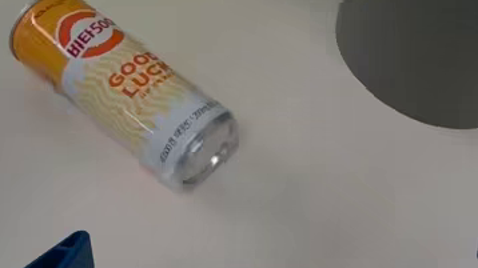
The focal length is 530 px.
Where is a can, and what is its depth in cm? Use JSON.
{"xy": [171, 128], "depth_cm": 26.4}
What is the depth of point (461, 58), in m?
0.311
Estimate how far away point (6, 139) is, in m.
0.295
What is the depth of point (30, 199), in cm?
27.7
